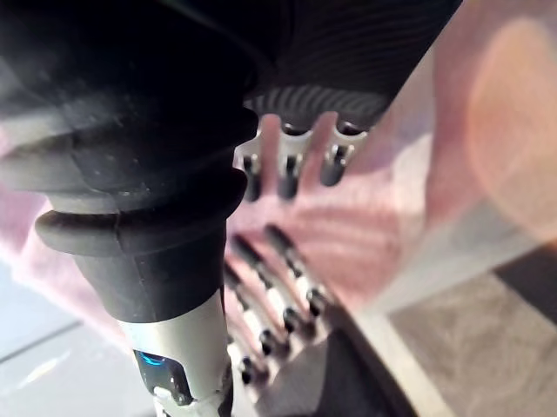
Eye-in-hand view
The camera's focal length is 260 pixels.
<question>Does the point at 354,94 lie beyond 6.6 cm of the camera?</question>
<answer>yes</answer>
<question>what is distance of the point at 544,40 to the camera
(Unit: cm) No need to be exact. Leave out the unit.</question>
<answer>17</answer>
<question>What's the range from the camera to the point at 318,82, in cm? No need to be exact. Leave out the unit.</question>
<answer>8</answer>
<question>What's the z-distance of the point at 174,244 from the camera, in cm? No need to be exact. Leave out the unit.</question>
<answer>6</answer>
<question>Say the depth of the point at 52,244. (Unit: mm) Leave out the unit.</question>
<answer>63</answer>
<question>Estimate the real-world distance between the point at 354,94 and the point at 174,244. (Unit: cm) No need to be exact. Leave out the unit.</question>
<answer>7</answer>
